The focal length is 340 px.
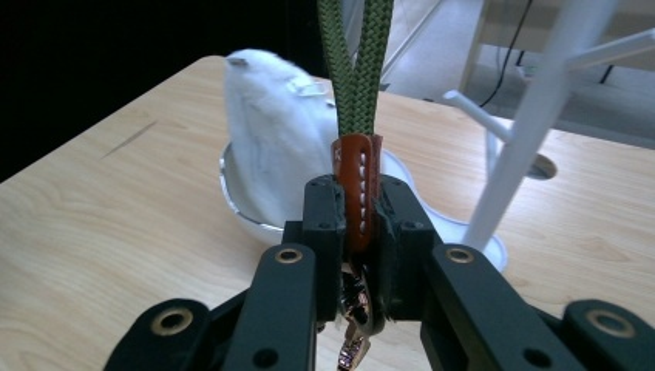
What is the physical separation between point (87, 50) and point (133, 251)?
0.940m

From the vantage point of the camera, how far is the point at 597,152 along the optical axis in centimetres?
39.9

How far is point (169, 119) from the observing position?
46.7cm

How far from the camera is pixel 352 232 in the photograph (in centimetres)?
8.9

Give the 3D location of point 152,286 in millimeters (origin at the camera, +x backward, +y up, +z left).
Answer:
(-291, -89, 152)

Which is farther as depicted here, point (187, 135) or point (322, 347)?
point (187, 135)

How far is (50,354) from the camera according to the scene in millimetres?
253

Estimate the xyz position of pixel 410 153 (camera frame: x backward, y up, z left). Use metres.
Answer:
(-0.405, 0.038, -0.101)

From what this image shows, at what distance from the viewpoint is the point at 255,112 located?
0.732 feet

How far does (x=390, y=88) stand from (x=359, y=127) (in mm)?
1740

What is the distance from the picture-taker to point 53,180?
38.9 centimetres

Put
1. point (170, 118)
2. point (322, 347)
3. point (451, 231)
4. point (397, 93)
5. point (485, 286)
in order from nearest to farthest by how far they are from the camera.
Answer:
point (485, 286) < point (322, 347) < point (451, 231) < point (170, 118) < point (397, 93)

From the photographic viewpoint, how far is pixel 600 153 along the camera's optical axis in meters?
0.396

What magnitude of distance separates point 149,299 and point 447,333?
285 millimetres

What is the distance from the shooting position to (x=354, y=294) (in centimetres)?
8.7

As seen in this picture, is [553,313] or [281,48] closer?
[553,313]

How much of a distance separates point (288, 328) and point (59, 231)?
1.271ft

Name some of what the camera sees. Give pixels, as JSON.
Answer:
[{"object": "cord lanyard", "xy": [356, 85]}]
